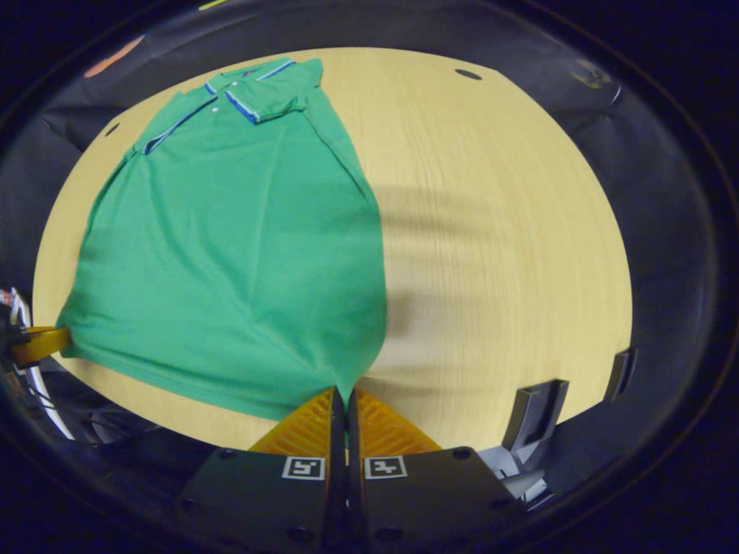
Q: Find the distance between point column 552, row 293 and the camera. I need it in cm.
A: From the viewpoint of this photo, point column 552, row 293 is 18.3 cm away.
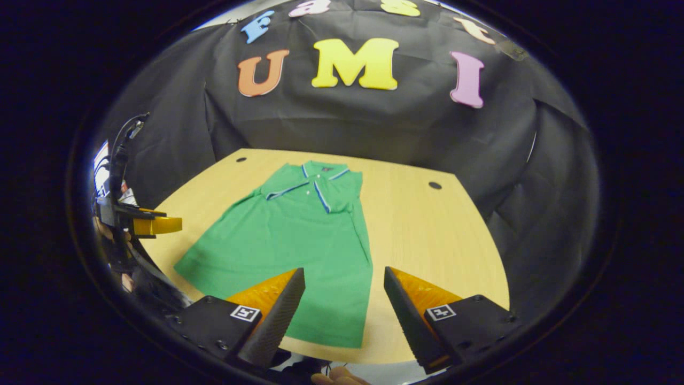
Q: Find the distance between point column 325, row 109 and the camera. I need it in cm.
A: From the viewpoint of this photo, point column 325, row 109 is 63.5 cm away.
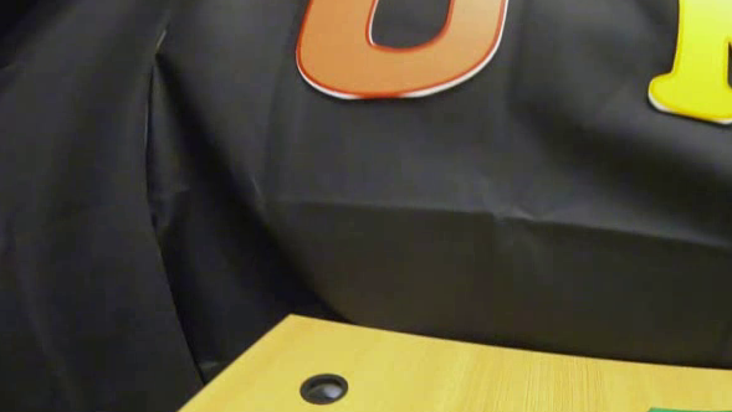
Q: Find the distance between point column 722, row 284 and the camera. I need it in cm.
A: From the viewpoint of this photo, point column 722, row 284 is 30.1 cm away.
